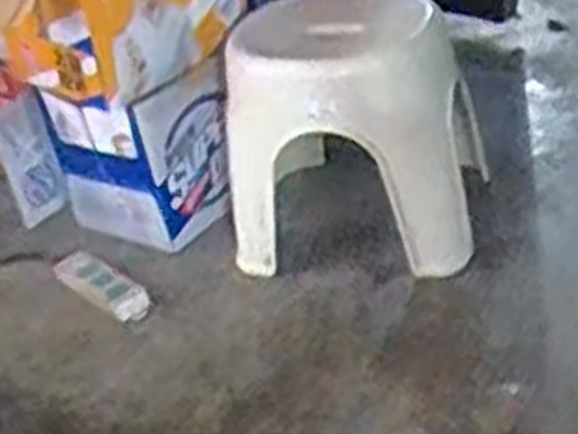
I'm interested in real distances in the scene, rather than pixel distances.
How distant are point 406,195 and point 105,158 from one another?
465mm

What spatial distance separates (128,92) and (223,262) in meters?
0.277

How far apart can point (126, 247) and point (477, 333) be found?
61.6 cm

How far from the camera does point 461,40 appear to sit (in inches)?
86.89

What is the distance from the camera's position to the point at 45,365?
5.271ft

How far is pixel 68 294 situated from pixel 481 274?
604 mm

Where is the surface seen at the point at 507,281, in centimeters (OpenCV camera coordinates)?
(29.7, 8.7, 159.6)

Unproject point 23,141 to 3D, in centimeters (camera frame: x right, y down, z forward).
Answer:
(-39.9, -11.3, 184.6)

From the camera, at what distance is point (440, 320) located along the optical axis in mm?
1546

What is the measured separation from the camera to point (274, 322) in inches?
63.89

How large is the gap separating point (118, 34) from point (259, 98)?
25.8 centimetres

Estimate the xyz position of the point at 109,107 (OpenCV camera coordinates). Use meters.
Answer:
(-0.258, -0.157, 1.762)

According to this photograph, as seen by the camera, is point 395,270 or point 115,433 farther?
point 395,270

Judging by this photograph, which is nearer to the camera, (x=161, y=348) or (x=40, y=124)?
(x=161, y=348)

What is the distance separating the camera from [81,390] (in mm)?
1570

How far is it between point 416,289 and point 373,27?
353 millimetres

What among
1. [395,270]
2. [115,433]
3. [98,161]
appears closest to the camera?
[115,433]

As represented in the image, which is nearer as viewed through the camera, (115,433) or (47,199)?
(115,433)

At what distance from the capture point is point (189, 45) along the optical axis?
5.802ft

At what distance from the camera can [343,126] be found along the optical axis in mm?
1557

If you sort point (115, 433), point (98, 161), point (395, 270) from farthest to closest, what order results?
1. point (98, 161)
2. point (395, 270)
3. point (115, 433)

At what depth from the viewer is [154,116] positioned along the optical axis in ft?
5.777

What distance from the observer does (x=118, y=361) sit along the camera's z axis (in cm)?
160.8
